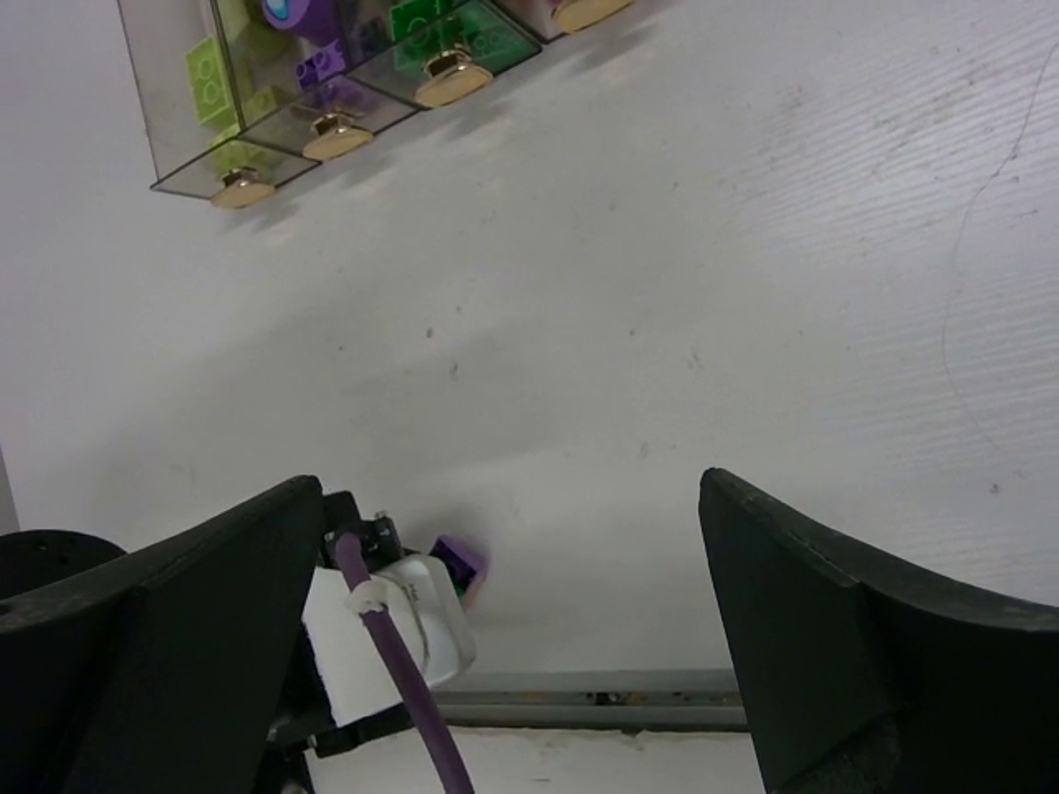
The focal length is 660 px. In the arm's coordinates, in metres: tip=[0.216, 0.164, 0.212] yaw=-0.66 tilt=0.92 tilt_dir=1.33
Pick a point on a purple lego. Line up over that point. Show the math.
Purple lego: at (465, 566)
Going straight down, the gripper lands at: (712, 418)
Error right in the picture ≈ -0.132 m
Error up in the picture ≈ -0.085 m
Picture right, in the arm's axes = (cos(yaw), sin(yaw)) = (cos(-0.66), sin(-0.66)) = (0.790, -0.613)
Picture up, in the arm's axes = (-sin(yaw), cos(yaw)) = (0.613, 0.790)
Move = error right * picture right + error up * picture up = -0.132 * (0.790, -0.613) + (-0.085) * (0.613, 0.790) = (-0.156, 0.014) m
New position = tip + move = (0.216, 0.164) + (-0.156, 0.014) = (0.060, 0.178) m
Distance to move = sqrt((-0.156)^2 + 0.014^2) = 0.157 m
Lined up before moving (within 0.02 m)? 0.157 >= 0.02, so no
